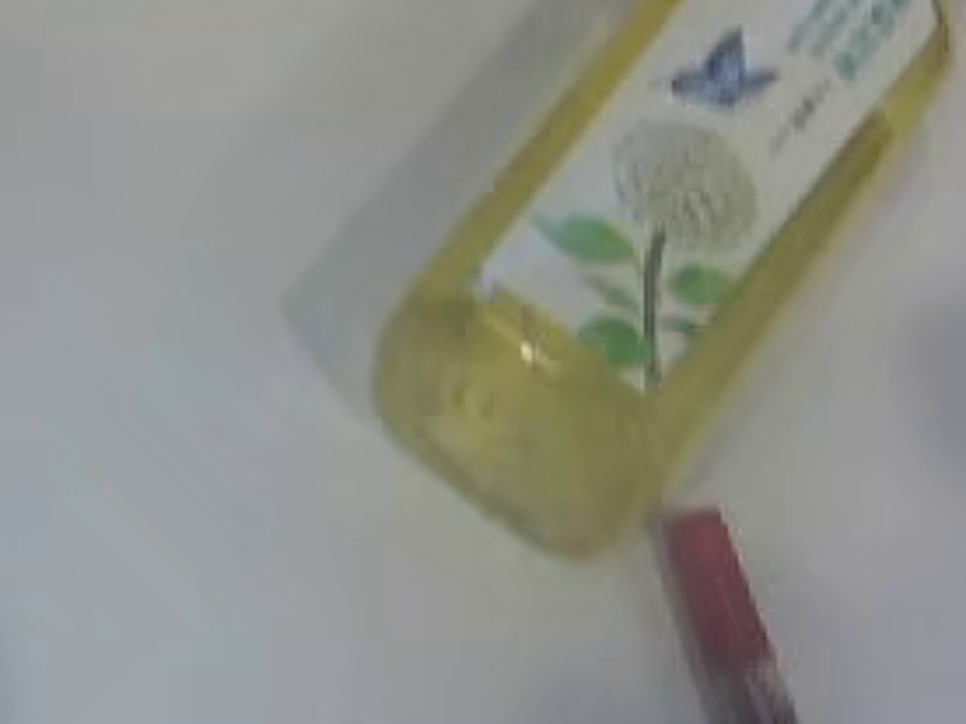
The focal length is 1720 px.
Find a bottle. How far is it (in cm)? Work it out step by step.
Location: (558, 355)
Edge pixels: (607, 43), (850, 209)
Span in pixels = sqrt((850 - 607)^2 + (209 - 43)^2) = 294 px
Real span: about 5.6 cm
Depth = focal length * real span / span in pixels = 1720 * 5.6 / 294 = 32.8 cm
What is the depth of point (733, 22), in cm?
33.0
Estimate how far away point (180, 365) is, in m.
0.345
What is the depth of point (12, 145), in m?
0.351
